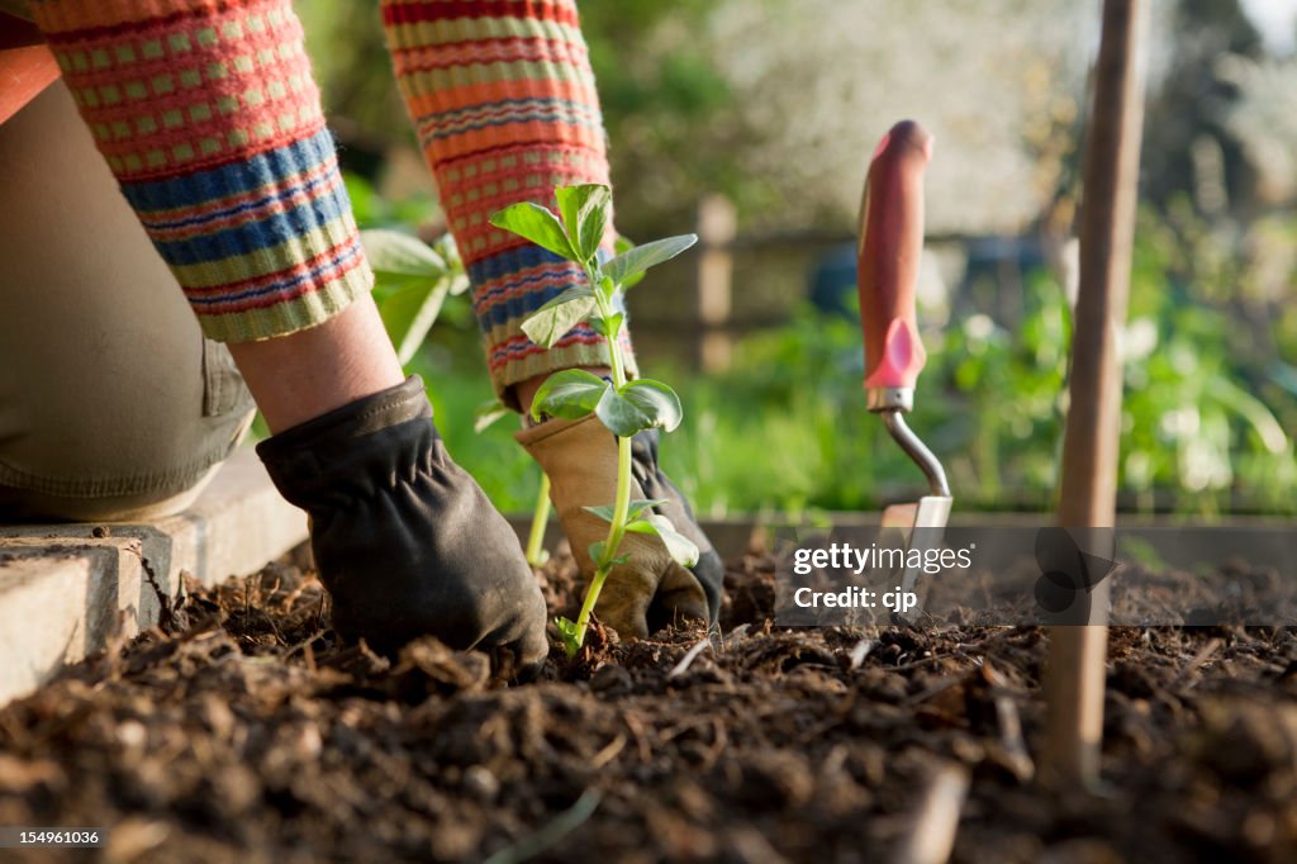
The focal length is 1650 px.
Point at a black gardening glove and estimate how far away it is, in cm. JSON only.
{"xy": [408, 532], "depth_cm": 74.1}
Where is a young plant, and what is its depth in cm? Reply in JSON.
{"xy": [595, 389], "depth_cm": 76.9}
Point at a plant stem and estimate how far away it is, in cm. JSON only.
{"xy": [623, 479], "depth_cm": 78.5}
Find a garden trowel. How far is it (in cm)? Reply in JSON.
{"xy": [897, 323], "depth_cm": 86.5}
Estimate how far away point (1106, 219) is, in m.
0.586
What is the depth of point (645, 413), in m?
0.747
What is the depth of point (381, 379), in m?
0.751
